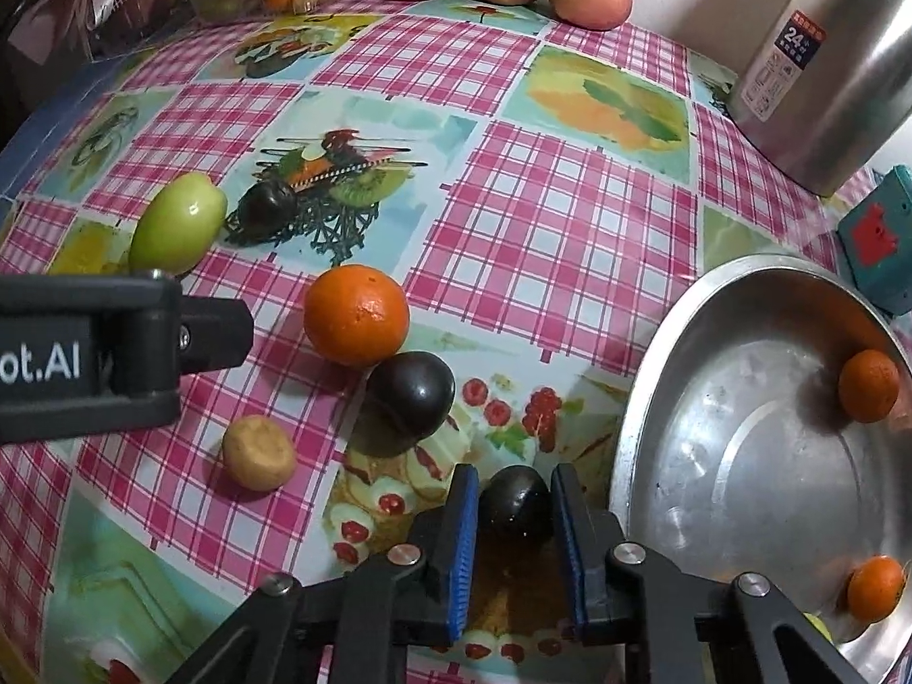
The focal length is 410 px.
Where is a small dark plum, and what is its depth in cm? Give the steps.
Location: (516, 501)
Opposite edges: (515, 465), (515, 539)
Size in pixels = 539 - 465 = 74 px
Actual size ≈ 2.3 cm
Distance from the camera = focal length × actual size / size in pixels = 410 × 2.3 / 74 = 12.7 cm
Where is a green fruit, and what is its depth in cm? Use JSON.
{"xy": [178, 230], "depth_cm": 12.0}
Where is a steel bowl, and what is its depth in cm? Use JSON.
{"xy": [735, 467], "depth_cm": 15.5}
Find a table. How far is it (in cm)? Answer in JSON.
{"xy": [566, 203], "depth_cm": 18.4}
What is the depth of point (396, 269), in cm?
15.9
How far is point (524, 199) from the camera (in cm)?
18.0
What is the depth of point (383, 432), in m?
0.139
